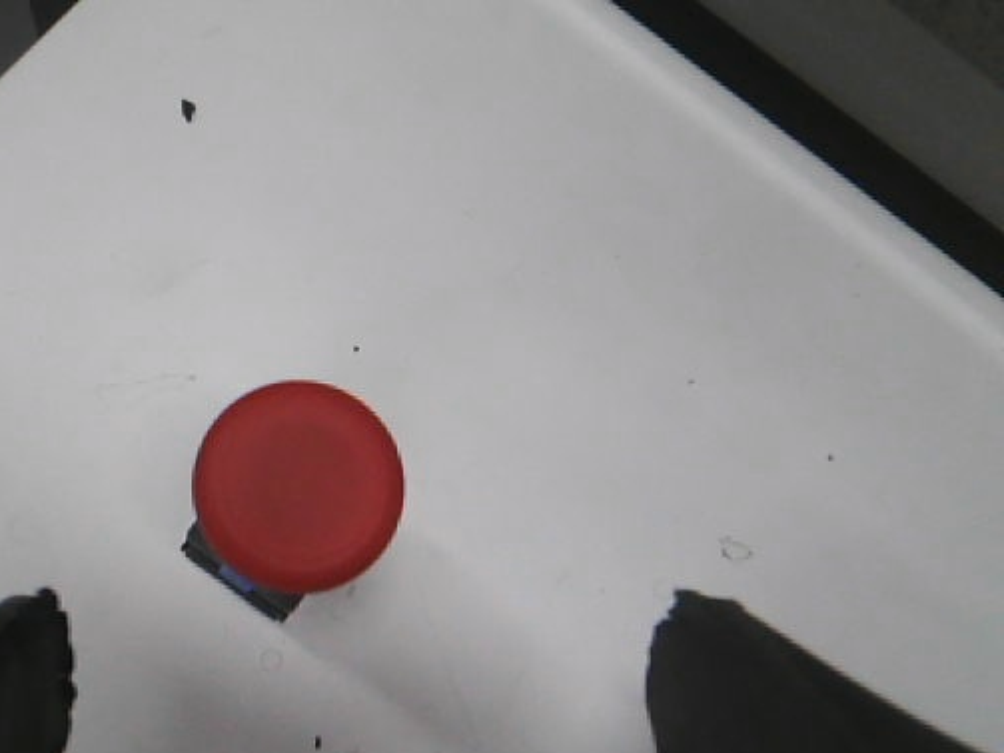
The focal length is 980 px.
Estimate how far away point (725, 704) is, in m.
0.099
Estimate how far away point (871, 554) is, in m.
0.270
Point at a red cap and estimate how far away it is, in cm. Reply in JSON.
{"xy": [296, 478], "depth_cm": 17.5}
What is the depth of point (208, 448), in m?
0.175
